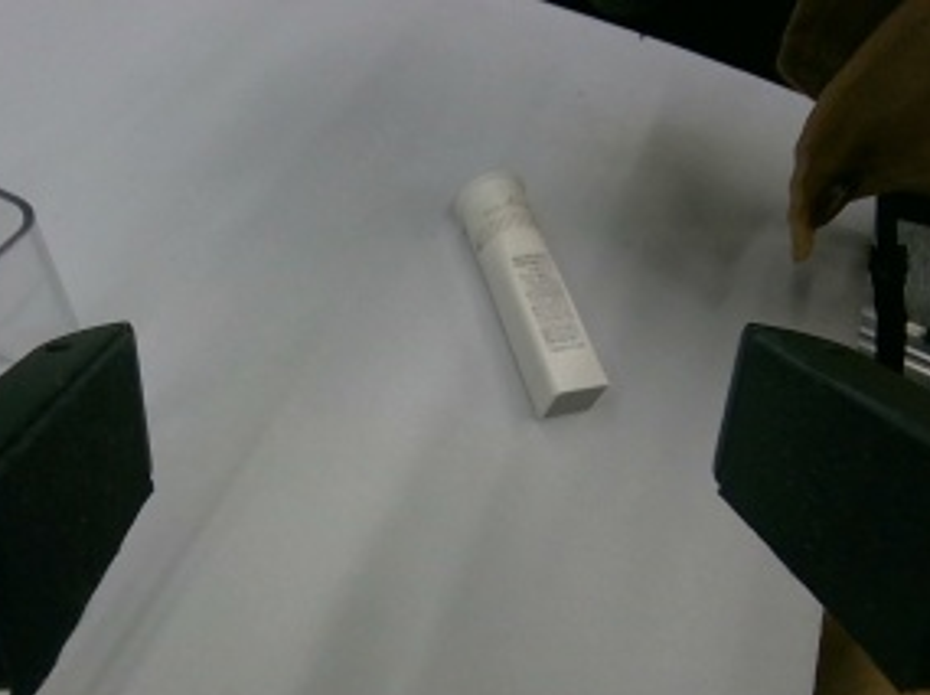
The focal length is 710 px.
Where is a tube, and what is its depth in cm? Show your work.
Pixel: (533, 295)
Edge pixels: (498, 307), (564, 278)
Size in the image = √((564 - 498)² + (307 - 278)²) = 72 px
True size ≈ 2.3 cm
Distance = focal length × true size / size in the image = 710 × 2.3 / 72 = 22.7 cm
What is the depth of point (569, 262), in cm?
26.6
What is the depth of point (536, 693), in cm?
18.5
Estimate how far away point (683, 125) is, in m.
0.315
